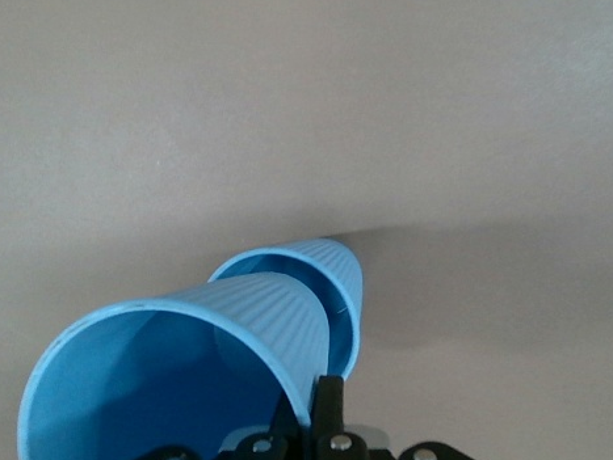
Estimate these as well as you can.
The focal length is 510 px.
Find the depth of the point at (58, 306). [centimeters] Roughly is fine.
40 cm
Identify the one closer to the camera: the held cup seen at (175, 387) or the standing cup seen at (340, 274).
The held cup
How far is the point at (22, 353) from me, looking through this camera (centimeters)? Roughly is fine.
41 cm
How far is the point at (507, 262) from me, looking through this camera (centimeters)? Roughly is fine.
31 cm
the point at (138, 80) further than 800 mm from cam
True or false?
False
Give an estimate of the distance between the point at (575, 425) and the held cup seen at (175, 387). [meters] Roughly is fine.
0.27 m
